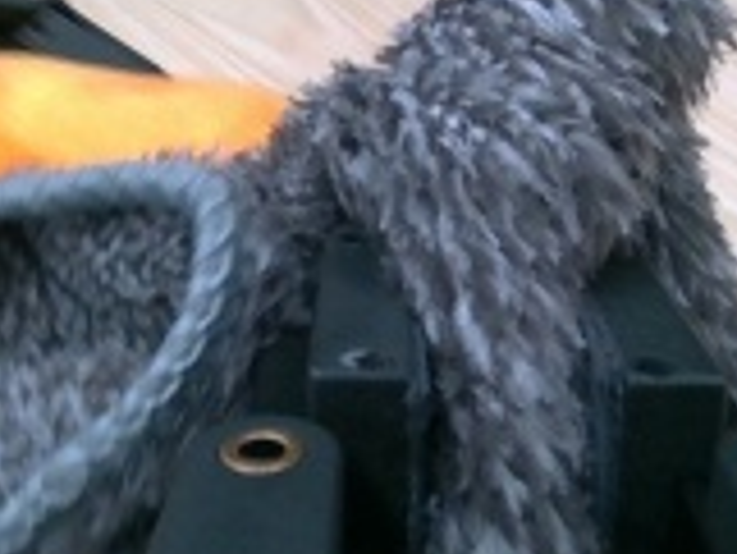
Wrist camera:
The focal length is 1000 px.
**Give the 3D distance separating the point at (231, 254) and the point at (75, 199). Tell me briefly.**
Looks like 1.9 cm.

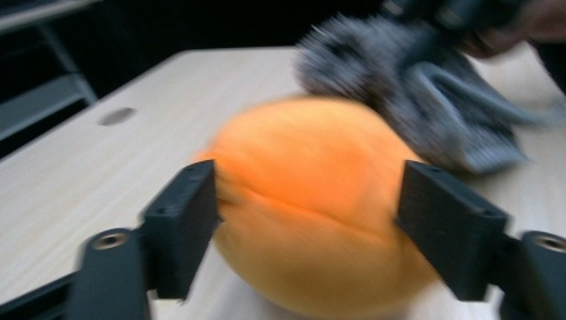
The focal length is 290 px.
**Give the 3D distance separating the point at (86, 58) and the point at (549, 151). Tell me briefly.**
Looks like 211.9 cm.

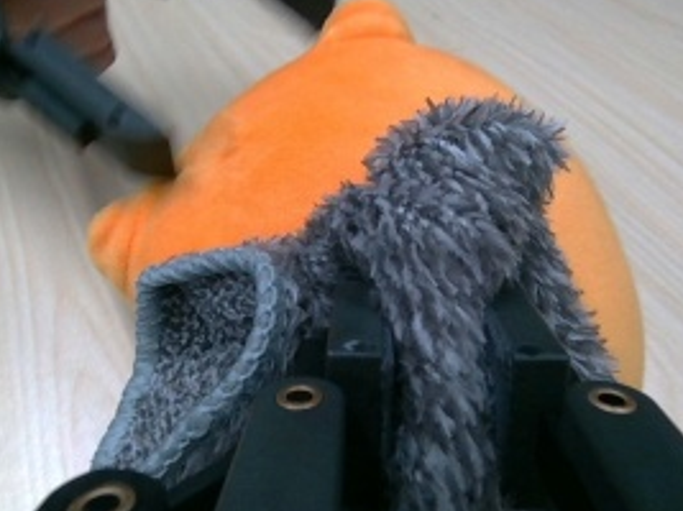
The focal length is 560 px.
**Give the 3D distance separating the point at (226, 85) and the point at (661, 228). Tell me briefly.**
Looks like 24.4 cm.

